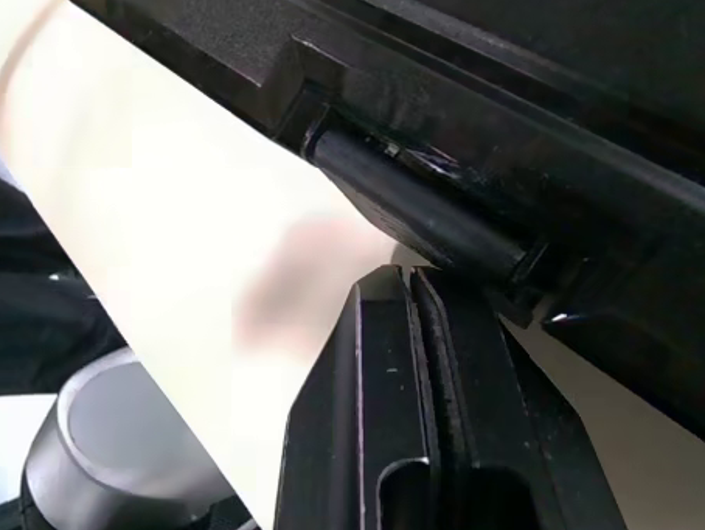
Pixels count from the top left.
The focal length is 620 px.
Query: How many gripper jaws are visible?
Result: Two gripper jaws are visible.
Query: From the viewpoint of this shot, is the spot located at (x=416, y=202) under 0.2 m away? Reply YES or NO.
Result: YES
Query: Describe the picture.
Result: A black gripper points at a recessed, bar-like part on a large black object over a pale surface, with a silver-grey rounded object at the lower left.
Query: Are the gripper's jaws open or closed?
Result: The jaws look closed or almost closed, with only a narrow gap between them.
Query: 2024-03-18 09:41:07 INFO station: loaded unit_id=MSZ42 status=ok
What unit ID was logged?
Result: MSZ42
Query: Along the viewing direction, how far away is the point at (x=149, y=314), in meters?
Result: About 0.132 m
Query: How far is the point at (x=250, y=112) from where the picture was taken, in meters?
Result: About 0.081 m
